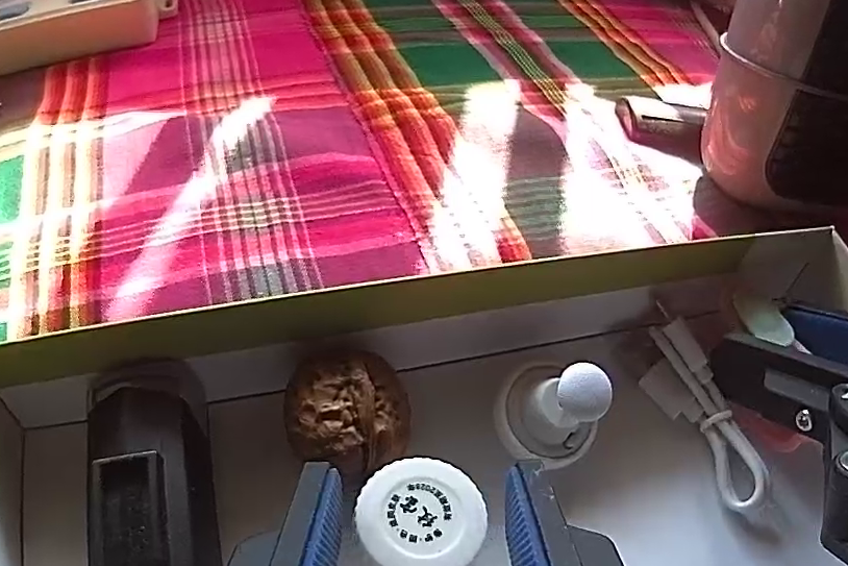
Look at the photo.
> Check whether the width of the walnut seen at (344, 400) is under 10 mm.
no
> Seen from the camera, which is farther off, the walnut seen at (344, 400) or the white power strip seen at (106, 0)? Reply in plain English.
the white power strip
